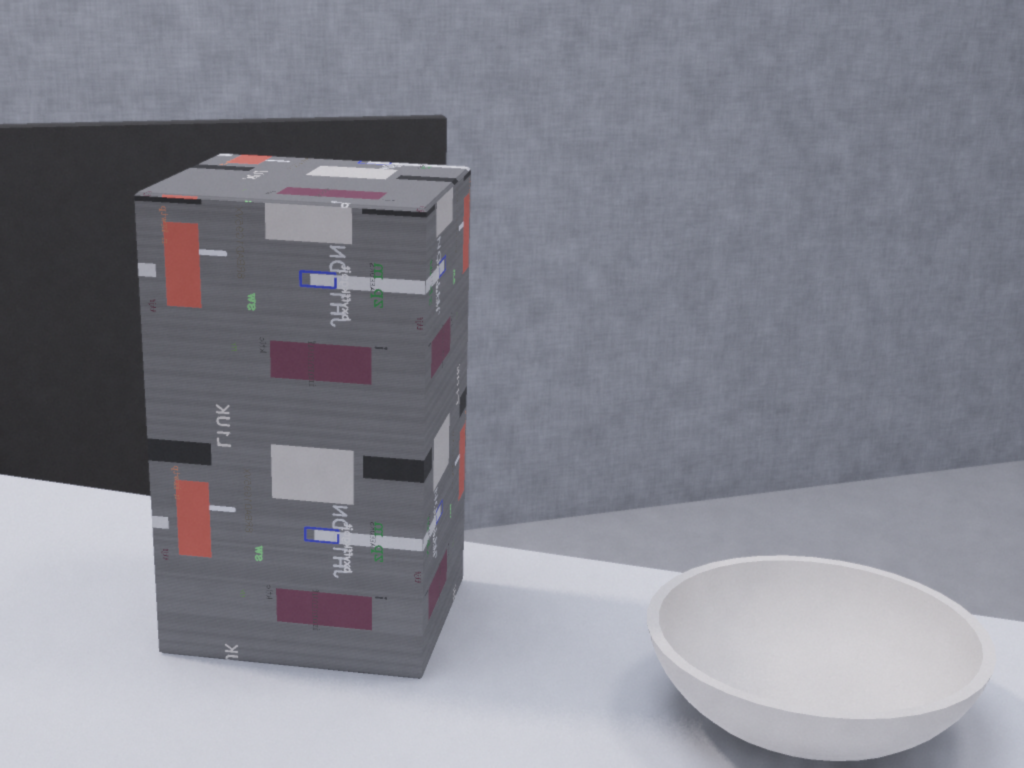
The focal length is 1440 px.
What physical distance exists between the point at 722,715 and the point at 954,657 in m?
0.069

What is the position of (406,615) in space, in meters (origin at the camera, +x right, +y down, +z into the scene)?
(-0.027, 0.059, 0.370)

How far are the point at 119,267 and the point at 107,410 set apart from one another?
77 mm

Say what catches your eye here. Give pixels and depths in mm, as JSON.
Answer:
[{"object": "box", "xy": [306, 407], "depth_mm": 356}]

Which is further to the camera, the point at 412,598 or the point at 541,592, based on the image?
the point at 541,592

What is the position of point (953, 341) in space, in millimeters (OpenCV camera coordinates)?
(1065, -103, 3485)

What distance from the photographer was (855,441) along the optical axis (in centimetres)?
347.2

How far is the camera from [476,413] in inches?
121.68

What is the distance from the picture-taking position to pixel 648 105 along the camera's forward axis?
3.014 metres

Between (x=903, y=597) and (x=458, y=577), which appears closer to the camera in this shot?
(x=903, y=597)

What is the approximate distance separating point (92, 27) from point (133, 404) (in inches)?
79.30

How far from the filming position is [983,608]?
9.436ft

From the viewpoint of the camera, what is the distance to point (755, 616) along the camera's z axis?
1.278ft

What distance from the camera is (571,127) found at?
2968 mm

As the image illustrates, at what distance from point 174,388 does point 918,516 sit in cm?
313.7

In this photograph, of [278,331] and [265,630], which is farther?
[265,630]

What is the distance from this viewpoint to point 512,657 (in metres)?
0.388

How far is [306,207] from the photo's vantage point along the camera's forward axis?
13.40 inches
